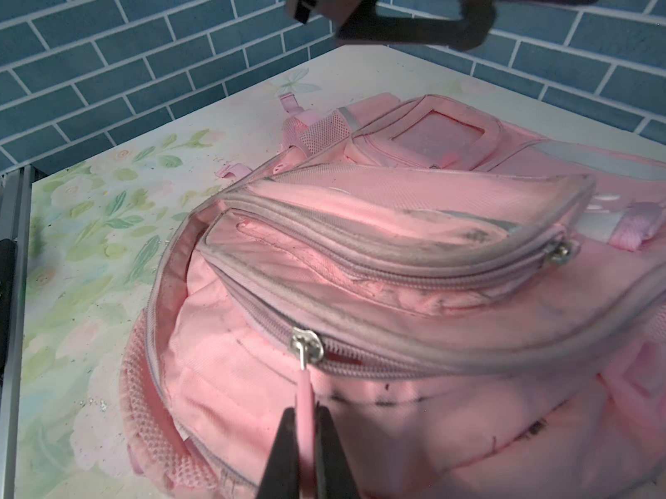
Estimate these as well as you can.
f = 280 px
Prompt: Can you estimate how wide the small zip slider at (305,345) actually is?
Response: 1.2 cm

